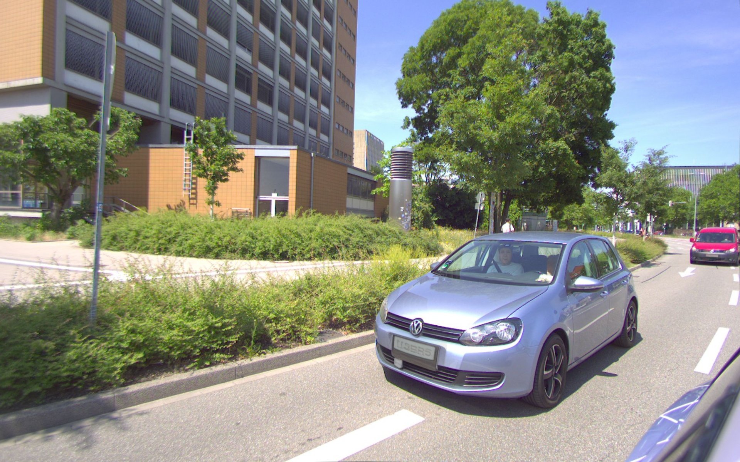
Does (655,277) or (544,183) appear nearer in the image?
(655,277)

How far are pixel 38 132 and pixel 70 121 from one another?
151 centimetres

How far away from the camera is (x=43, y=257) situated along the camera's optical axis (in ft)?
37.3

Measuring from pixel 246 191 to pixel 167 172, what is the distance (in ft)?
17.1

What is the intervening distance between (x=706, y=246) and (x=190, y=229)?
23.1 metres

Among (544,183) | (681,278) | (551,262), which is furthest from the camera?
(544,183)

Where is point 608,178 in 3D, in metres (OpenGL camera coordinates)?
(10.45, 1.97, -16.41)

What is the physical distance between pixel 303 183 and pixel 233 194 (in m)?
3.99

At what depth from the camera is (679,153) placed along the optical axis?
2455cm

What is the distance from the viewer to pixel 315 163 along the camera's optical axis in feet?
73.0

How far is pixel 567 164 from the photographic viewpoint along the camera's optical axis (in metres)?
24.9

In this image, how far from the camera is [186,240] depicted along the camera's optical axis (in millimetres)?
12647

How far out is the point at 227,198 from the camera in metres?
21.4

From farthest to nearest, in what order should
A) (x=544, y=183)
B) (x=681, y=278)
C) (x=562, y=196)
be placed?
1. (x=562, y=196)
2. (x=544, y=183)
3. (x=681, y=278)

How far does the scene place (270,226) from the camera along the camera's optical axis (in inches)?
493

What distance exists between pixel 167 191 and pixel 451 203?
27629 mm

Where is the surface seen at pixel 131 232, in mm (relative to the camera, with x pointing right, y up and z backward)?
(-8233, -196, -13489)

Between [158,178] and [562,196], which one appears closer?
[158,178]

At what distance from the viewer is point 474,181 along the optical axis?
9.02 m

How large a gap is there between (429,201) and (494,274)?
3546 cm

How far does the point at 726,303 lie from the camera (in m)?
8.10

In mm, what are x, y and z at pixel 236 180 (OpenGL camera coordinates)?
(-7141, 2481, -21228)

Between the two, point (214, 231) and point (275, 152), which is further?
point (275, 152)
